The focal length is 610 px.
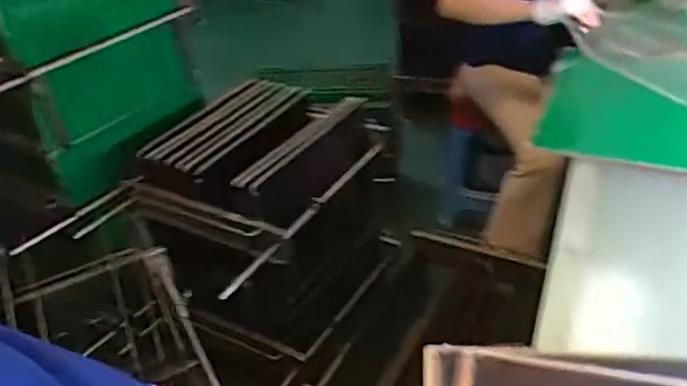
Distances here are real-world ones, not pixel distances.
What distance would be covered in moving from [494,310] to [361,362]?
416 mm

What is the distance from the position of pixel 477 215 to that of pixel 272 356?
1.065m

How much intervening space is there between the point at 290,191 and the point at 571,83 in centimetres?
72.0

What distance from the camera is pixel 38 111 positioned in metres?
1.411

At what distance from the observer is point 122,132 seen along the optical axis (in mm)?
1561

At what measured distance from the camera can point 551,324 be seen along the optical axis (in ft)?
2.295

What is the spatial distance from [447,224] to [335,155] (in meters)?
1.070

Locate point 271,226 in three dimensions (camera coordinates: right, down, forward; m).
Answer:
(-0.148, 0.069, 1.261)

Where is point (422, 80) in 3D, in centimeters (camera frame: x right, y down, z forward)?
(33.0, -47.1, 255.6)

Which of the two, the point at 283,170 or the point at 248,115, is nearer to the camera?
the point at 283,170

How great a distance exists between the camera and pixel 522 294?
5.377ft

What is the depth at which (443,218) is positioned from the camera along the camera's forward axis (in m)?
2.391

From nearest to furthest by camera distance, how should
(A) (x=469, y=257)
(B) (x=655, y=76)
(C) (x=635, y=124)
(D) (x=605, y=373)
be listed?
(D) (x=605, y=373)
(B) (x=655, y=76)
(C) (x=635, y=124)
(A) (x=469, y=257)

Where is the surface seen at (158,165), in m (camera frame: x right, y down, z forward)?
(-0.430, -0.065, 1.423)

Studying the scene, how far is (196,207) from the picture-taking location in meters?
1.358

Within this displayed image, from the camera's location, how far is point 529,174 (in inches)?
65.46

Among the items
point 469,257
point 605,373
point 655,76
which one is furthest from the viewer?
point 469,257

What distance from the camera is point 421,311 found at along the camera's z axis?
1771mm

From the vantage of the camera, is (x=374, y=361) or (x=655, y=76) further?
(x=374, y=361)

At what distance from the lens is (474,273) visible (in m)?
1.713

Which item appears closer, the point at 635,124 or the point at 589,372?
the point at 589,372

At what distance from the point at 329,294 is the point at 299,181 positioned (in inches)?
15.86

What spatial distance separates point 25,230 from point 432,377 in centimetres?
151.8
